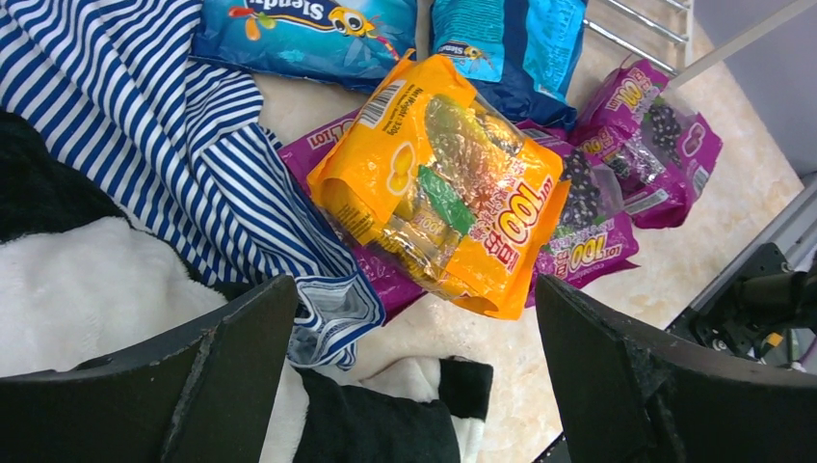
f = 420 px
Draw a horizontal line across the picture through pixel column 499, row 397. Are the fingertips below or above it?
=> above
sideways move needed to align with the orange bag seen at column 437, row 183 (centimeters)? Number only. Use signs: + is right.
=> 1.5
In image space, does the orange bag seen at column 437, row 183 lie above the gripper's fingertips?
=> yes
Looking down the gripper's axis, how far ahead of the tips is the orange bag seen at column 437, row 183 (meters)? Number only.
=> 0.128
